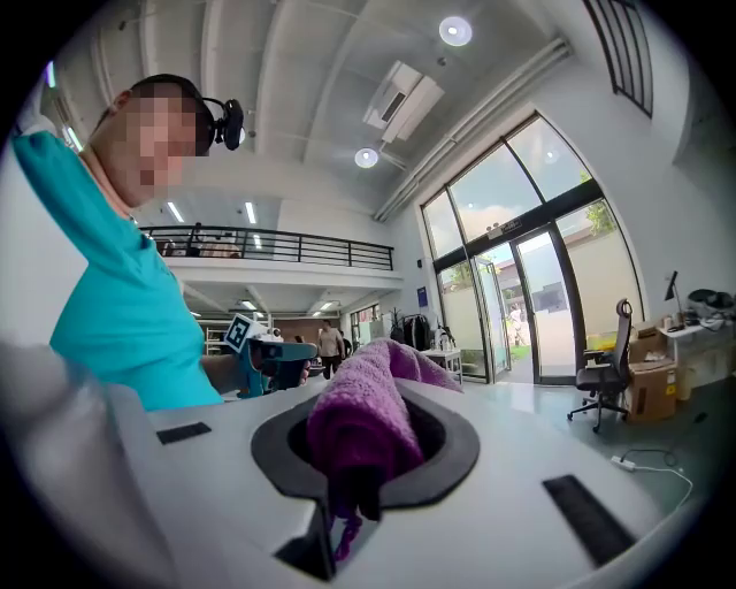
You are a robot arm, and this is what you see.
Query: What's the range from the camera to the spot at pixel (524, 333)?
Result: From the viewpoint of this photo, the spot at pixel (524, 333) is 2371 millimeters away.
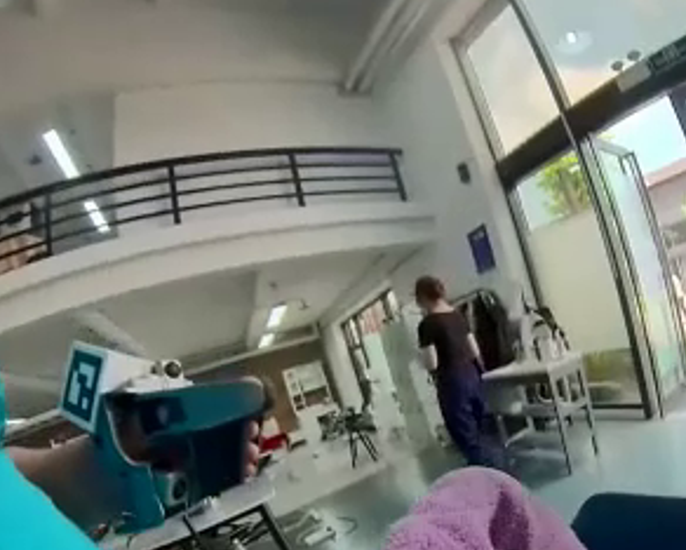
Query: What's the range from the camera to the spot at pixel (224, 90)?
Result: From the viewpoint of this photo, the spot at pixel (224, 90) is 4329 millimeters away.
